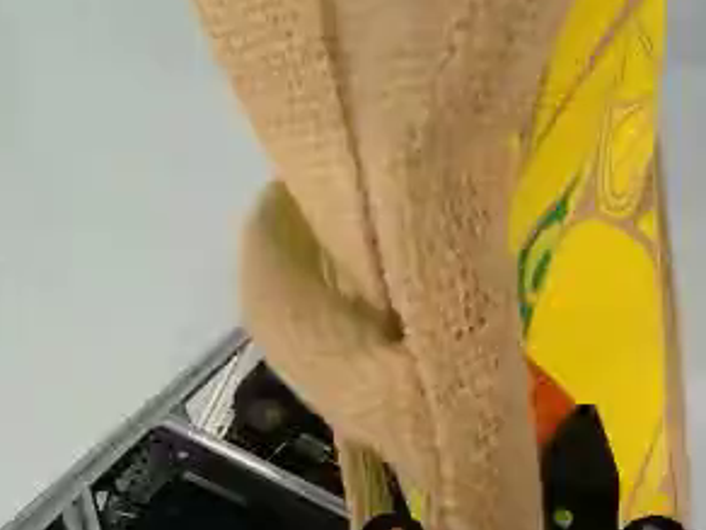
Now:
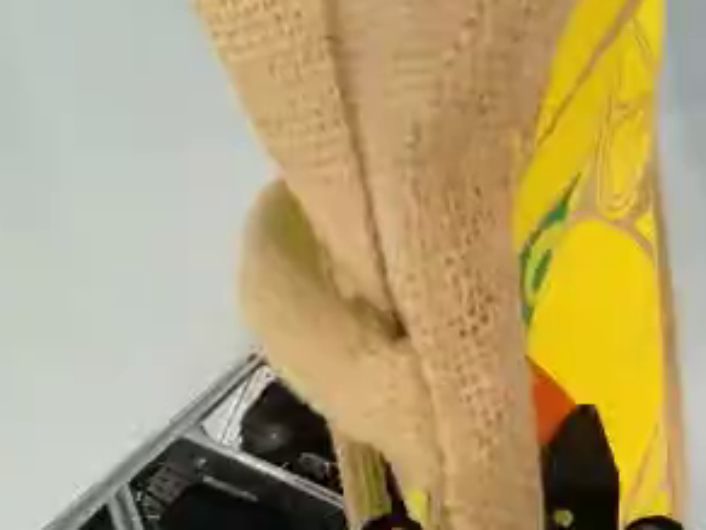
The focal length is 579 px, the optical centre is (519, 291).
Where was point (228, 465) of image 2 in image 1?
[213, 461]
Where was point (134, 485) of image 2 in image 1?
[98, 487]
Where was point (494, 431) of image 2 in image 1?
moved
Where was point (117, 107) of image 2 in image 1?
[101, 26]
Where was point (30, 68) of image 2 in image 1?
out of view
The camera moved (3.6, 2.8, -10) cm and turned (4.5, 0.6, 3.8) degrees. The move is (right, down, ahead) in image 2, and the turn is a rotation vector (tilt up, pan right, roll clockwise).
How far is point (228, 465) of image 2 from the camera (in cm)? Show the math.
Match in image 1: (213, 461)
Lens distortion: small
Without the rotation = (213, 461) rotated by (-4.5, -0.6, -3.8) degrees = (210, 534)
Shift in y = 534 - 465 = 69 px
Pixels from centre = 534 - 291 = 243 px
Depth = (focal length * move down - pixels from centre * move ahead) / shift = (579 * 2.8 - 243 * (-10)) / 69 = (1621.2 - (-2430)) / 69 = 4051.2 / 69 = 58.7 cm
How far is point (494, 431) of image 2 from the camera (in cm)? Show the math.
Match in image 1: it moved, so can't triangulate
Depth by eye ≈ 9.2 cm
